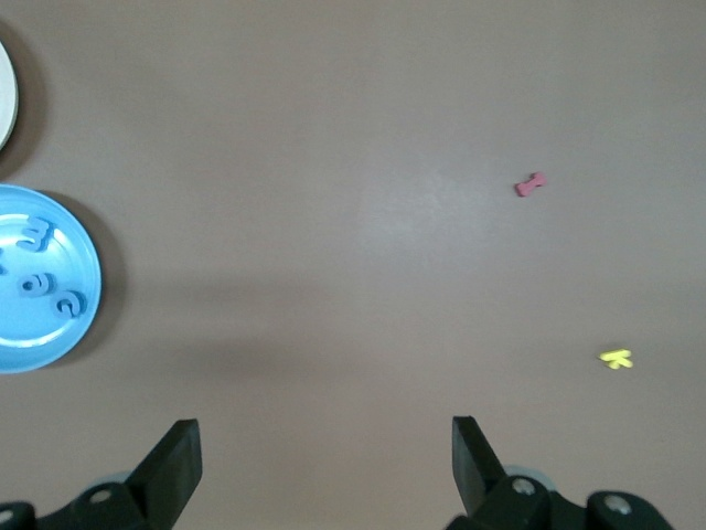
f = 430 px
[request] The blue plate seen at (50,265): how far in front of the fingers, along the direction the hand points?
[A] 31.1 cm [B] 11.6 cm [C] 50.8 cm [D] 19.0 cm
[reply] A
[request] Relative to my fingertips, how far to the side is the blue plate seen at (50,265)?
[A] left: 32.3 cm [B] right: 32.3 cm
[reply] A
